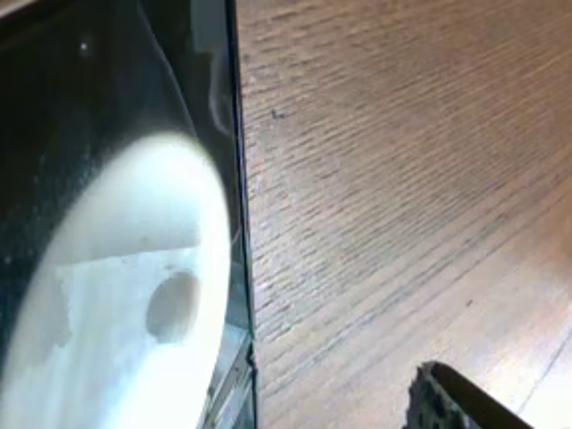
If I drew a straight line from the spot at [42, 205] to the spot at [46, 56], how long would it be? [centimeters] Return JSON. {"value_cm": 1.6}
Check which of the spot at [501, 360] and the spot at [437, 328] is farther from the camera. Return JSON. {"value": "spot at [501, 360]"}
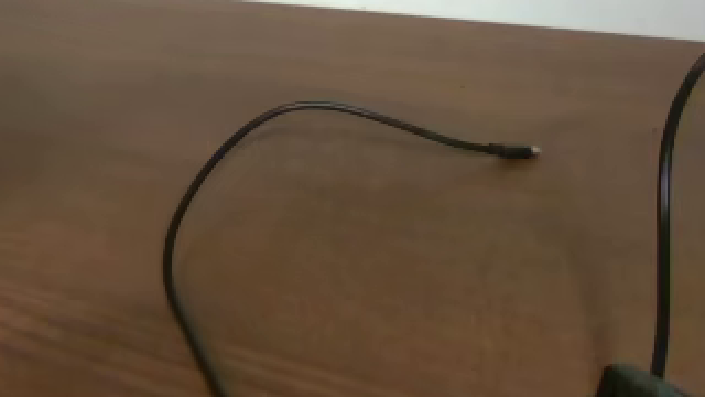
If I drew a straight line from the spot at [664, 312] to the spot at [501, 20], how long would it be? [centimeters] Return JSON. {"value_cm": 33.0}
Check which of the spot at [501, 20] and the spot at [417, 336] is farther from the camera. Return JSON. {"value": "spot at [501, 20]"}
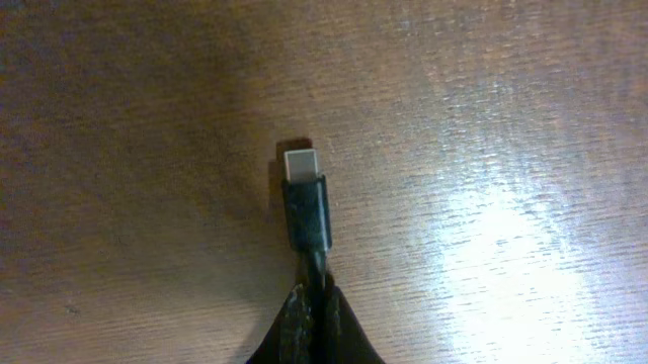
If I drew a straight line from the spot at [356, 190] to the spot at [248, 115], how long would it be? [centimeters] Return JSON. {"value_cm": 3.1}
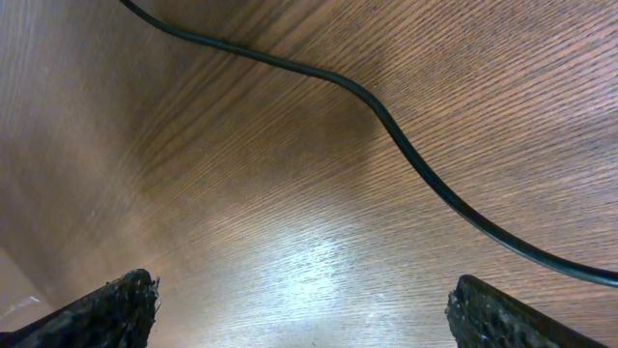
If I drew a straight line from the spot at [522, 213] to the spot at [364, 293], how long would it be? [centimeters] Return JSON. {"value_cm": 11.5}
